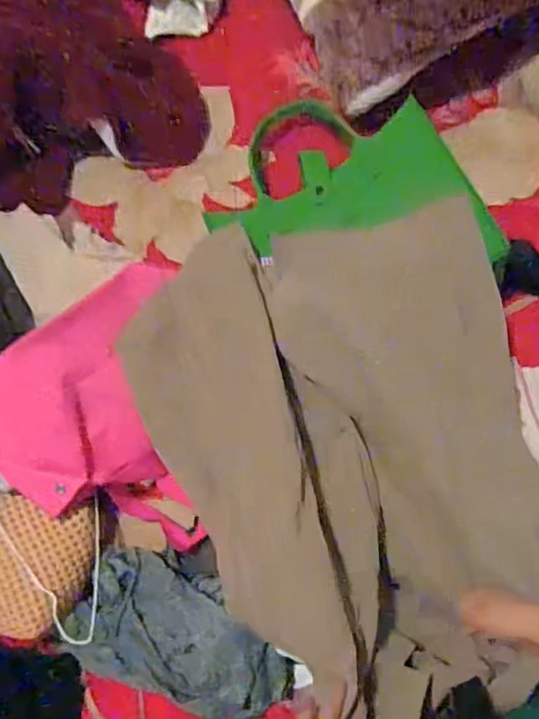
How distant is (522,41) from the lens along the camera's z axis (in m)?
0.837

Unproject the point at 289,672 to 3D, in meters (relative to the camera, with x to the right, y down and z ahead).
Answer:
(0.023, 0.410, 0.679)

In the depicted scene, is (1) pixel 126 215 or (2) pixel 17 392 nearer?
(2) pixel 17 392

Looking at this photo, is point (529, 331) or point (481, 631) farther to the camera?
point (529, 331)

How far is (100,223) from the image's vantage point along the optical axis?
0.999 m

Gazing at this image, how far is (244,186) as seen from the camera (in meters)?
0.979

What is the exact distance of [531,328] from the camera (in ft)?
2.571

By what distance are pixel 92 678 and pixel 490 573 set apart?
22.24 inches

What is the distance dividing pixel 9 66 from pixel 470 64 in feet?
2.193

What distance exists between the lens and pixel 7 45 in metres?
1.057

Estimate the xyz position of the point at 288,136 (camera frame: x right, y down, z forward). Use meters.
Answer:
(0.041, -0.286, 0.886)

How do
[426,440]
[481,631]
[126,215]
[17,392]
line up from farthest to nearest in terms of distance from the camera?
[126,215] → [17,392] → [426,440] → [481,631]

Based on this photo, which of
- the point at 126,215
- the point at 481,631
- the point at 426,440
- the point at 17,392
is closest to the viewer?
the point at 481,631

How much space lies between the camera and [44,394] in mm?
788

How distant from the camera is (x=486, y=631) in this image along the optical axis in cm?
57.6

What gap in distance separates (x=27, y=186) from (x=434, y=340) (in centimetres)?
67.2

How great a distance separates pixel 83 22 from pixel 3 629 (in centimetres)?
89.7

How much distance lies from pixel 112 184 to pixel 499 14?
1.951ft

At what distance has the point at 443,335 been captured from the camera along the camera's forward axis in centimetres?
67.5

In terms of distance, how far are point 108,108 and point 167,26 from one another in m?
0.153

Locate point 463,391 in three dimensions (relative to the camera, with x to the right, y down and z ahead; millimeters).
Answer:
(237, 42, 663)

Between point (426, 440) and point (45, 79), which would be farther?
point (45, 79)

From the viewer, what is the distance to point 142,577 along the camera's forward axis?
2.469ft
